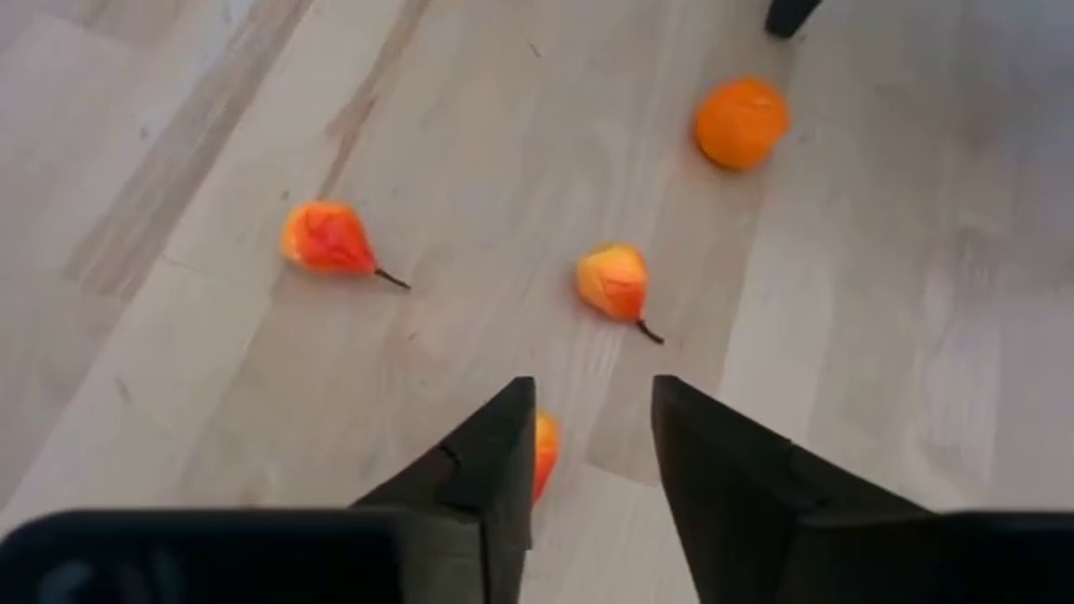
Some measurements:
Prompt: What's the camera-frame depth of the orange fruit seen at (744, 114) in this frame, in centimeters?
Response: It's about 24.6 cm away.

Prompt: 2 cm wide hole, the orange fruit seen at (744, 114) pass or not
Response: No.

